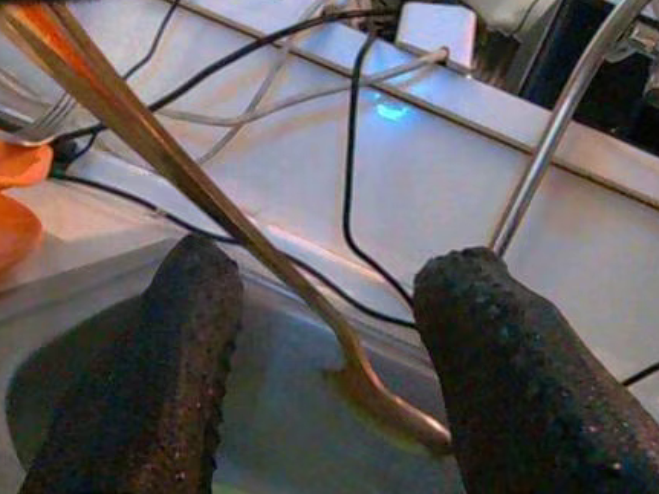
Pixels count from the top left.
Prompt: Which is farther out, pixel column 2, row 395 or pixel column 269, row 133?
Response: Pixel column 269, row 133.

Prompt: what is distance of pixel column 309, row 132 to the camera
Response: 56.9 cm.

Prompt: Please estimate how far pixel column 165, row 311 lies from pixel column 269, row 133.
Response: 50.5 cm.

Prompt: depth of pixel column 165, row 311
Response: 7.8 cm.

